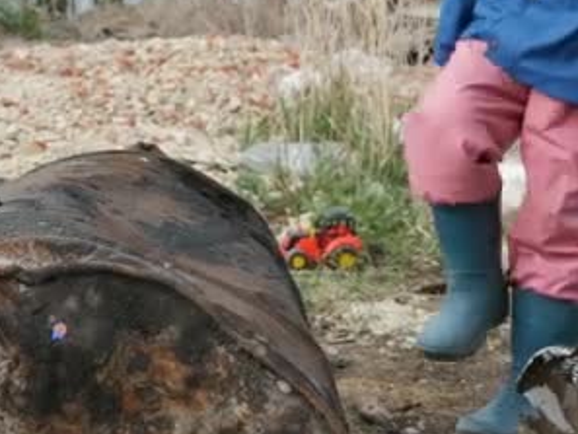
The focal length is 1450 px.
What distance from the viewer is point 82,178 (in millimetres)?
2142

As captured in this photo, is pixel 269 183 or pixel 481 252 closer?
pixel 481 252

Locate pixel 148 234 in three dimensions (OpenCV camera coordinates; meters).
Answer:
(-0.18, 0.02, 1.91)

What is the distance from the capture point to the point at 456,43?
3004 mm

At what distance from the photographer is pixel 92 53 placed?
8546 millimetres

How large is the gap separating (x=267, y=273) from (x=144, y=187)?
0.81 feet

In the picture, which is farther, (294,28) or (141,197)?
(294,28)

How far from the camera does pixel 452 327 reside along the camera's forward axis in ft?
9.63

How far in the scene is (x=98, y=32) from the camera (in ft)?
45.2

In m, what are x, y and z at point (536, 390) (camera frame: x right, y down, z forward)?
(0.43, 0.30, 2.55)

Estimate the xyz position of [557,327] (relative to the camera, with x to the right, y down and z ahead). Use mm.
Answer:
(521, 216, 2859)

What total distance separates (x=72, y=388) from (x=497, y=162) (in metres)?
1.45

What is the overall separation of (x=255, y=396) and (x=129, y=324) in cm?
17

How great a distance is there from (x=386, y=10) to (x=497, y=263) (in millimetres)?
3064

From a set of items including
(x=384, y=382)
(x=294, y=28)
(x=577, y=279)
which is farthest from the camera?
(x=294, y=28)

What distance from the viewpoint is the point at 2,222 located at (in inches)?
70.6

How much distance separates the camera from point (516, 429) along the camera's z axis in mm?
2887

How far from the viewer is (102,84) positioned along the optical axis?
767cm

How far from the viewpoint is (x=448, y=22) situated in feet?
9.99

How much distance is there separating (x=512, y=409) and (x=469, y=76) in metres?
0.66

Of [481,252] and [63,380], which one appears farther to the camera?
[481,252]

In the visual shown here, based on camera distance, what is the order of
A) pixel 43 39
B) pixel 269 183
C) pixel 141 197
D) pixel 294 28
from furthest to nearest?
pixel 43 39 → pixel 294 28 → pixel 269 183 → pixel 141 197

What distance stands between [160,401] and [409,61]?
4927 millimetres
